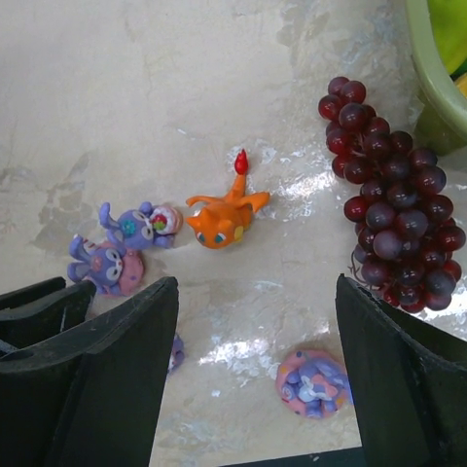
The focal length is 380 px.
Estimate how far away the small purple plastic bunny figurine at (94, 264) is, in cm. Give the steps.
Physical span ≈ 4.1 cm
Edges: (75, 262), (123, 269)
Span in pixels = √((123 - 75)² + (269 - 262)²) = 49 px
Distance = focal length · physical span / span in pixels = 380 · 4.1 / 49 = 31.8 cm
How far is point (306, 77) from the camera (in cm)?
33.7
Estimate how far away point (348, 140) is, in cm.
29.2
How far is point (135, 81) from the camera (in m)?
0.38
